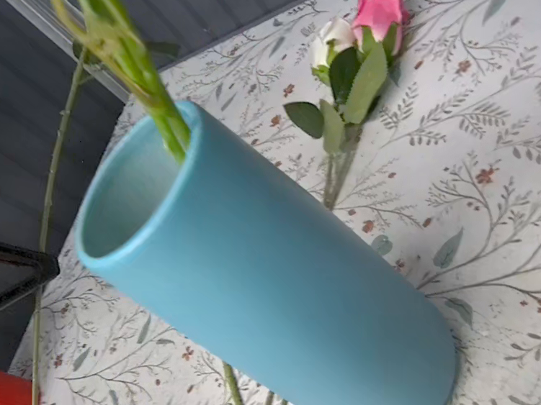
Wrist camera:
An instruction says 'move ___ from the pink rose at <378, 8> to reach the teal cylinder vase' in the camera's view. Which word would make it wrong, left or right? right
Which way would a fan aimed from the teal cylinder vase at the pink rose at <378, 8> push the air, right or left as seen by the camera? right
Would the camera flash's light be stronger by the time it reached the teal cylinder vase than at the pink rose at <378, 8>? yes
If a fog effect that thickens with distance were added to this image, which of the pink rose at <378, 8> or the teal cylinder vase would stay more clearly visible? the teal cylinder vase
